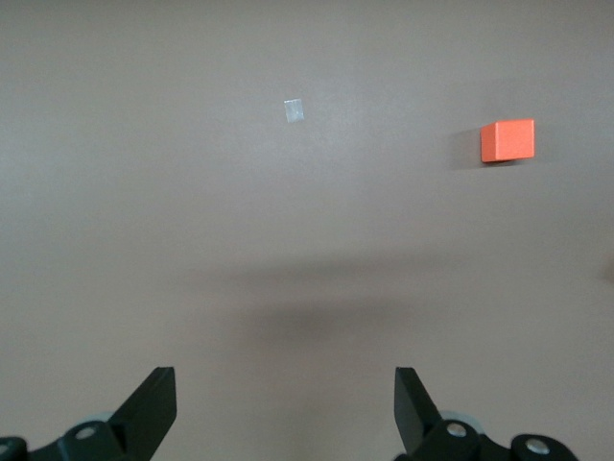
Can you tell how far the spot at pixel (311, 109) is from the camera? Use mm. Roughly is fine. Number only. 519
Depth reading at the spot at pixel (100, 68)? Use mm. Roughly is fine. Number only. 523
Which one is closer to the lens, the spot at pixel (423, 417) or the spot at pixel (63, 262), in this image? spot at pixel (423, 417)
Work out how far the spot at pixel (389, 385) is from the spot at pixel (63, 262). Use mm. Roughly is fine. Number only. 532
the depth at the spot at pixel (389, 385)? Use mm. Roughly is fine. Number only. 566
